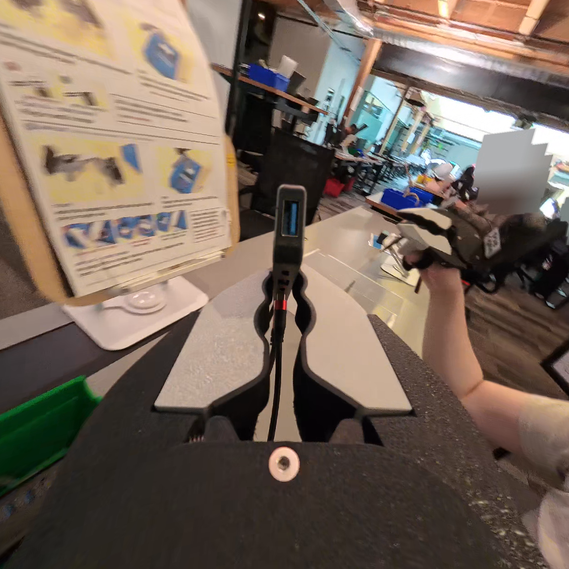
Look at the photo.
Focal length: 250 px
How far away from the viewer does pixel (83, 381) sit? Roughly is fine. about 28 centimeters
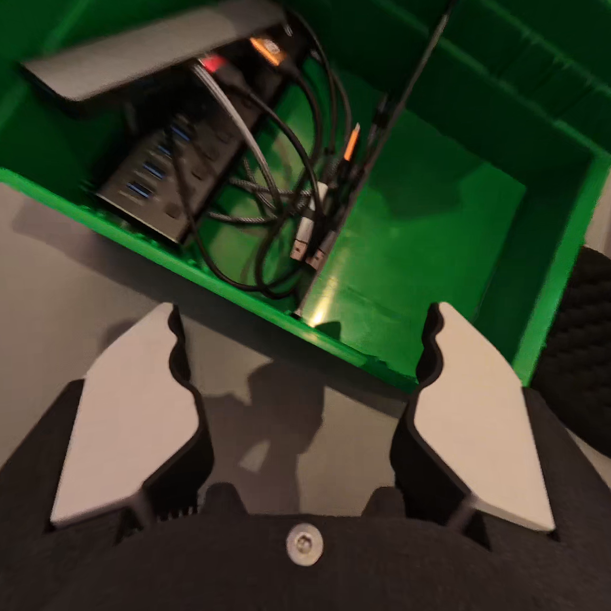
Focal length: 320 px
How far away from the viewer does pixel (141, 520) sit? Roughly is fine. about 6 centimeters
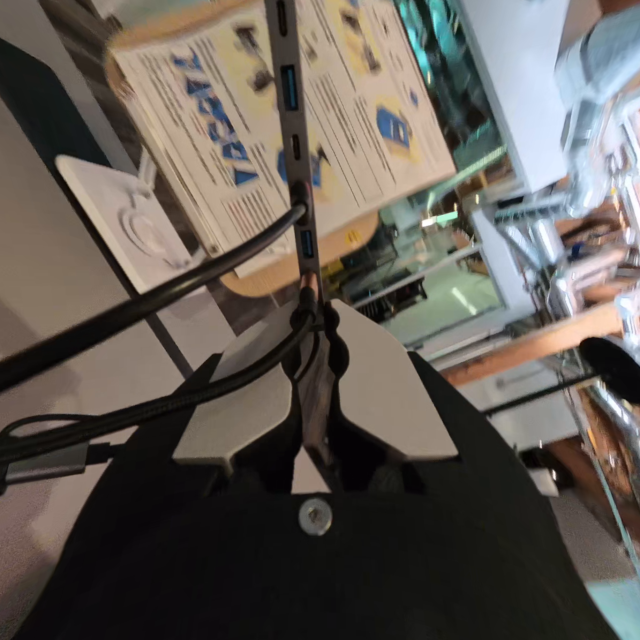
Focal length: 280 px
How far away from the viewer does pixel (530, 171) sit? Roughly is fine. about 225 centimeters
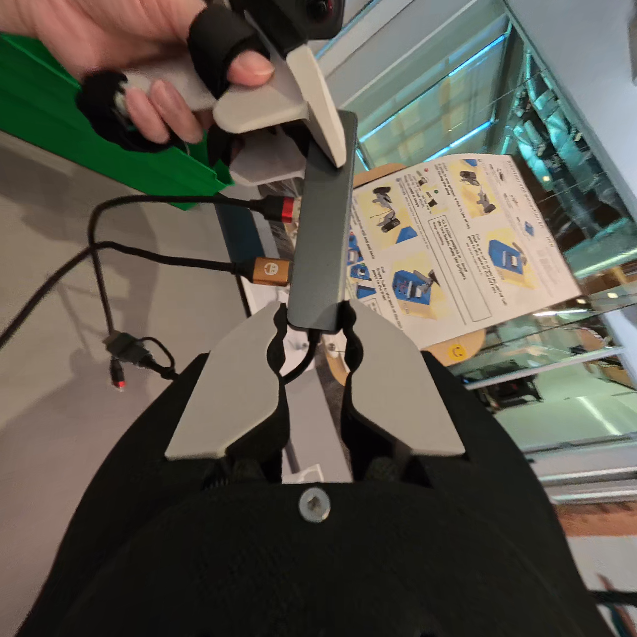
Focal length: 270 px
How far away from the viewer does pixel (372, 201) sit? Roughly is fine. about 44 centimeters
